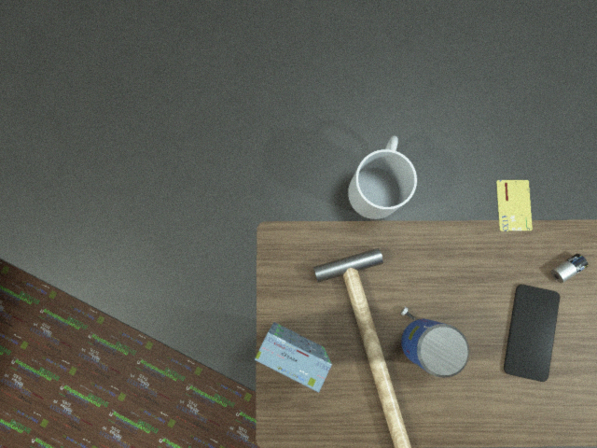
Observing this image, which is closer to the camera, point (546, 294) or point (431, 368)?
point (431, 368)

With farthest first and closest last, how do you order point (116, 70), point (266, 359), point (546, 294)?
point (116, 70) > point (546, 294) > point (266, 359)

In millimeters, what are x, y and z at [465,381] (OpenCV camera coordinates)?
(268, 253, 779)

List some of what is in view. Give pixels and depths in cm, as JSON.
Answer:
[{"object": "battery", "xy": [569, 268], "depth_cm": 77.7}, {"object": "card", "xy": [514, 205], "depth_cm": 81.4}]

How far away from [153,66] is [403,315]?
59.8cm

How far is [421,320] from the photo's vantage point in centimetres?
76.5

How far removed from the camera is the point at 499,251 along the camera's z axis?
805 mm

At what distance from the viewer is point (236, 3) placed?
33.77 inches

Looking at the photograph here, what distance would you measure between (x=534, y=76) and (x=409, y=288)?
0.432 meters

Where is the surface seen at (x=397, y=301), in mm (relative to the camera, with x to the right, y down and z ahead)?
(163, 126, 794)

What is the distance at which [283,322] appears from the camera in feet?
2.587

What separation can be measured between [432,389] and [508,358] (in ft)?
0.432

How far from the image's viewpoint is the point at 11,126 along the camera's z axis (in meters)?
0.827

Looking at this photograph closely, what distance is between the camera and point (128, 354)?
149.5cm

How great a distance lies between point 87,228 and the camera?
807mm

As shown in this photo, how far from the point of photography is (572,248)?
80.6 cm

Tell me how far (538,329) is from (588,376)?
11.0cm

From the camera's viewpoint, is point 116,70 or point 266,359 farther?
point 116,70
